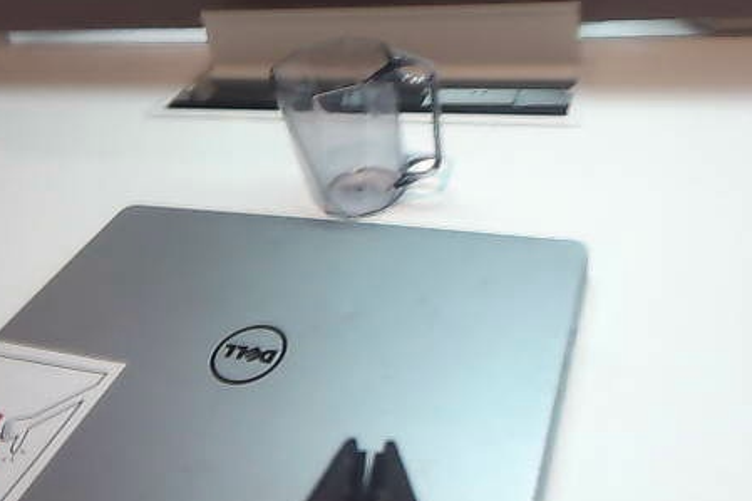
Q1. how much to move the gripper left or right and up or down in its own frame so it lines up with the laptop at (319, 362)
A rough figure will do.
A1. left: 6 cm / down: 20 cm

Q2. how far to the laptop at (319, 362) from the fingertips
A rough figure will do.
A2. about 30 cm

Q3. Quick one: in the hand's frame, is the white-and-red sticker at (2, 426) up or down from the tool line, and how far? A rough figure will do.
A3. down: 22 cm

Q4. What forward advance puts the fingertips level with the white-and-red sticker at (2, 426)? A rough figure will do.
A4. about 19 cm

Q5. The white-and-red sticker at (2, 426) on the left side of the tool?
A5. yes

